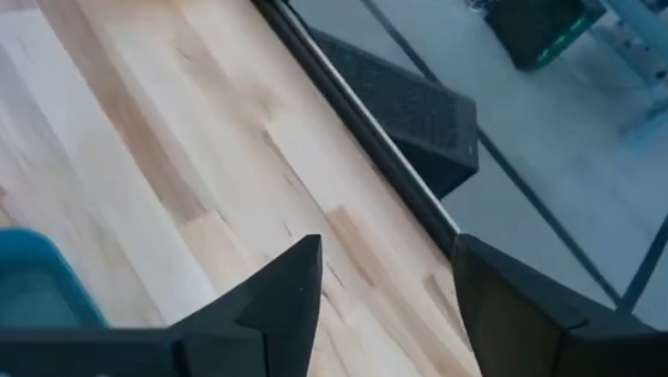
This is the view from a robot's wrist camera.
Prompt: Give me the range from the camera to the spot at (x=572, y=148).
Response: It's 222.8cm away.

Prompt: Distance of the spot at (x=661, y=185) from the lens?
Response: Close to 240.8cm.

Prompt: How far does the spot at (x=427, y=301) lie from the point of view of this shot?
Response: It's about 40.3cm away.

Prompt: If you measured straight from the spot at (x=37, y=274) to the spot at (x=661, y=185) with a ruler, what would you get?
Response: About 315.8cm.

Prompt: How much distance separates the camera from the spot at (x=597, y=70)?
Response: Maybe 279.8cm.

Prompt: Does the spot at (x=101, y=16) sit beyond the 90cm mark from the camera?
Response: nope

